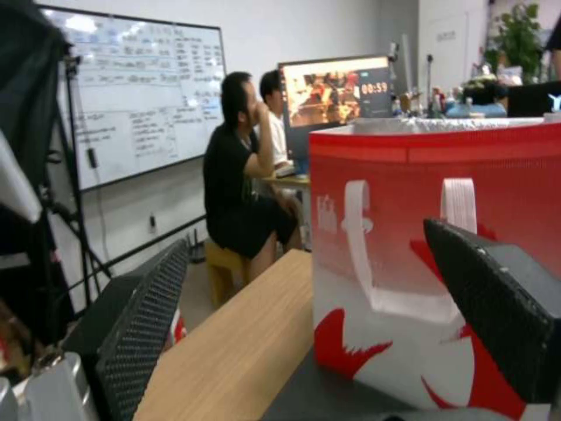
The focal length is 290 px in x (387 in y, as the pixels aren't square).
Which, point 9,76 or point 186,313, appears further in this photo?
point 186,313

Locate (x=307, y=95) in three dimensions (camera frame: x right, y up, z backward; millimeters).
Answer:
(134, 451, -1433)

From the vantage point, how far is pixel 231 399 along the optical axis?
45.4cm

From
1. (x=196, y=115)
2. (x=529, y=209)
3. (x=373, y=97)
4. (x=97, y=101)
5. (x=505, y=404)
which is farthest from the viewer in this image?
(x=196, y=115)

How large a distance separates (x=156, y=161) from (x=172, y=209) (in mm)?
476

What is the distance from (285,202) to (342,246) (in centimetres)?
157.4

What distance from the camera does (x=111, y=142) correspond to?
6.937 ft

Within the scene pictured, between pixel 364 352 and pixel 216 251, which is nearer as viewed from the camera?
pixel 364 352

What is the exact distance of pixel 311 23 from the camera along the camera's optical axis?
4058mm

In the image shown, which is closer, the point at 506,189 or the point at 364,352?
the point at 506,189

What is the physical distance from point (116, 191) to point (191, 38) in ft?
3.97

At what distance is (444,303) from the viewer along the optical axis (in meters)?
0.32

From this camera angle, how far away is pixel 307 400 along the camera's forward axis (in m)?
0.43

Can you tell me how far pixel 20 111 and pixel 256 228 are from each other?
126.7 cm

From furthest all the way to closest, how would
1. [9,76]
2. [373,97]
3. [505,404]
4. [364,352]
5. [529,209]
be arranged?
[373,97]
[9,76]
[364,352]
[505,404]
[529,209]

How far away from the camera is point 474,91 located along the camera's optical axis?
2.29 meters

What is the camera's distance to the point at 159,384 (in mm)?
499

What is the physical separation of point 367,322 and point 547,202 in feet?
0.74

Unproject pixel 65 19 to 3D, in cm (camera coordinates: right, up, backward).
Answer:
(-143.1, 97.4, -185.4)

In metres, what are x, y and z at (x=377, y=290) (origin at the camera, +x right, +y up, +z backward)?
(0.124, -0.073, -0.363)

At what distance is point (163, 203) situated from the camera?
2.69 m

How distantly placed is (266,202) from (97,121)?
131.6 cm

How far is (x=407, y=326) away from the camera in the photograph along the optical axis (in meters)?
0.36
